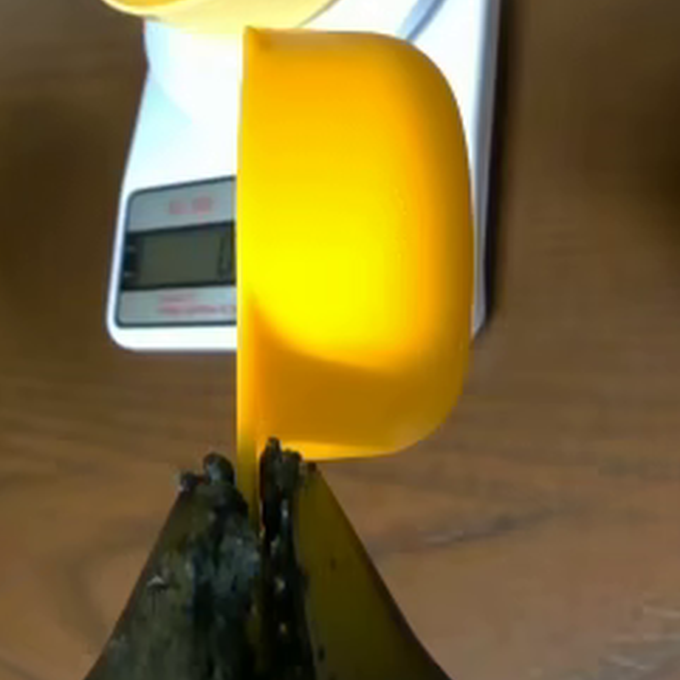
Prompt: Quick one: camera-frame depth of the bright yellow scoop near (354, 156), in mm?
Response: 102 mm from the camera.

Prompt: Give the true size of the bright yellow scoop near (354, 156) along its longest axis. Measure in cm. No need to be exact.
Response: My estimate is 5 cm.

